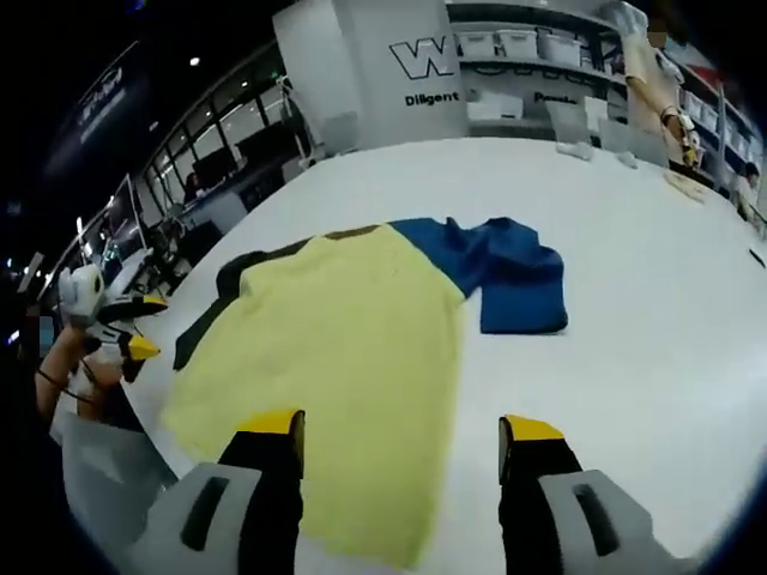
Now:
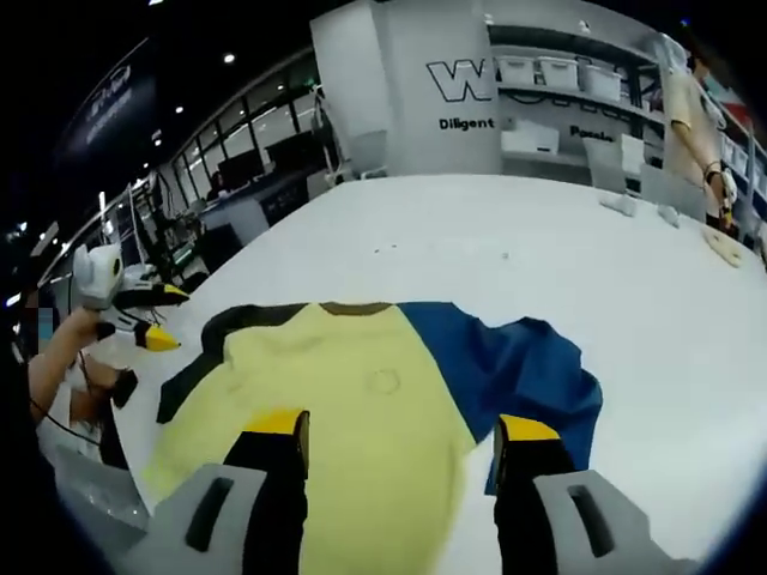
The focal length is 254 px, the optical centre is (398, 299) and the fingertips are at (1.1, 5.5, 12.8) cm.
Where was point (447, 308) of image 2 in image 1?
[427, 222]
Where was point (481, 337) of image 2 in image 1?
[458, 234]
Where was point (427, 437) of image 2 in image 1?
[425, 299]
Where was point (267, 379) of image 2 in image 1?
[283, 295]
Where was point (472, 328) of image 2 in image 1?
[450, 230]
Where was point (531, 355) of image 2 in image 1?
[497, 236]
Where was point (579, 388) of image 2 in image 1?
[538, 254]
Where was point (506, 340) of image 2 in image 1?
[477, 234]
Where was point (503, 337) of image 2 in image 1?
[475, 233]
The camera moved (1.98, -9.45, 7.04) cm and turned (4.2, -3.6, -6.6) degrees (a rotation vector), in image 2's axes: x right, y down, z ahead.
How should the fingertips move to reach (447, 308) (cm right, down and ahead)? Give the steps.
In image 1: (427, 222)
Lens distortion: too large to triangulate
Estimated depth: about 30.3 cm
Right of the camera = (x - centre x) * depth / focal length = (447 - 398) * 30.3 / 254 = 5.8 cm
Down from the camera = (y - centre y) * depth / focal length = (308 - 299) * 30.3 / 254 = 1.1 cm
Offset = (right, down, depth) - fingertips = (5.8, 1.1, 30.3) - (1.1, 5.5, 12.8) = (4.7, -4.4, 17.5) cm
Between the fingers? no
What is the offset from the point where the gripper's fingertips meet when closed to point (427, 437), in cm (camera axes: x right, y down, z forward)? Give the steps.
In image 1: (425, 299)
Lens distortion: too large to triangulate
Estimated depth: about 19.2 cm
Right of the camera: about 2.5 cm
Down from the camera: about 11.7 cm
Offset = (right, down, depth) - fingertips = (2.5, 11.7, 19.2) - (1.1, 5.5, 12.8) = (1.4, 6.2, 6.4) cm
Between the fingers? no
